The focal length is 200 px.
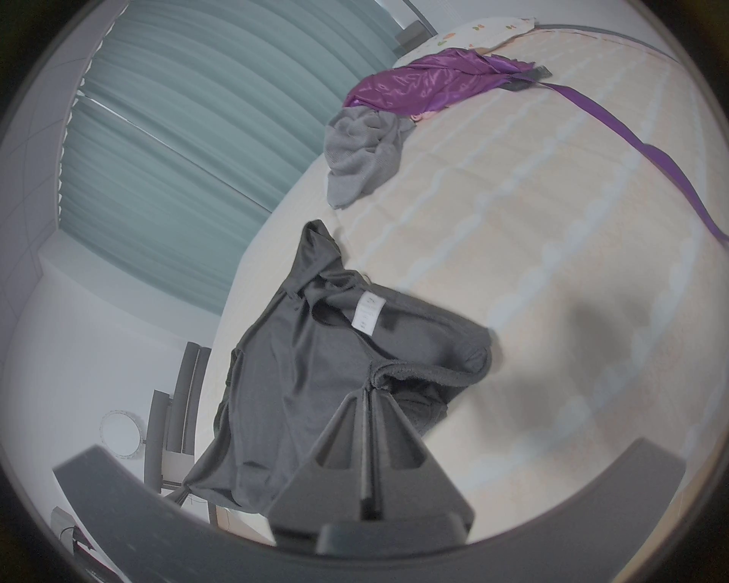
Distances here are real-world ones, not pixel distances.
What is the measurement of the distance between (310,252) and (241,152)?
4.860 ft

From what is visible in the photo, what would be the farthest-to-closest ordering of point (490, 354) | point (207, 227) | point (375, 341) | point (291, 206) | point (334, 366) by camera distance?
point (207, 227), point (291, 206), point (334, 366), point (375, 341), point (490, 354)

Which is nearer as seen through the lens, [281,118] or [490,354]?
[490,354]

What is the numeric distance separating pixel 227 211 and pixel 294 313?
1.629 m

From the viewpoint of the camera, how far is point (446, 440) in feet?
0.332

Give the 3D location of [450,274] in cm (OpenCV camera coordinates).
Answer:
(7.0, -1.4, 15.0)

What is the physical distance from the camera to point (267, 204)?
1422mm

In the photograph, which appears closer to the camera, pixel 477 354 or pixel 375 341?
pixel 477 354

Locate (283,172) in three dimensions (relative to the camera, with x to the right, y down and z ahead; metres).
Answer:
(-0.602, -0.894, 1.269)

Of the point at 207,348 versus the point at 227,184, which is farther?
the point at 207,348

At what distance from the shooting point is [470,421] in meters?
0.098

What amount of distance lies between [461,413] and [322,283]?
201 mm

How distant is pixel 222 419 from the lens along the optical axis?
313mm

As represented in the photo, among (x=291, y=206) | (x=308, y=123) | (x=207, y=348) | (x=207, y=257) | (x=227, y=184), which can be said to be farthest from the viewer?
(x=207, y=348)

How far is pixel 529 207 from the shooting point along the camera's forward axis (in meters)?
0.120

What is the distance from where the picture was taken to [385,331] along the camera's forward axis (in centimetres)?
15.7

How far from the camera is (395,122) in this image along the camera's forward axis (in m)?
0.303

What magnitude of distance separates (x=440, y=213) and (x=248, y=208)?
5.579 ft

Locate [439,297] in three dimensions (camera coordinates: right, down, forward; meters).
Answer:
(0.060, 0.004, 0.150)

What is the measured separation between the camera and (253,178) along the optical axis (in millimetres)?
1240

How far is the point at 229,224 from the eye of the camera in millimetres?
1447

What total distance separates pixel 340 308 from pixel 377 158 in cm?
22.5

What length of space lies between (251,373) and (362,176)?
1.331 ft
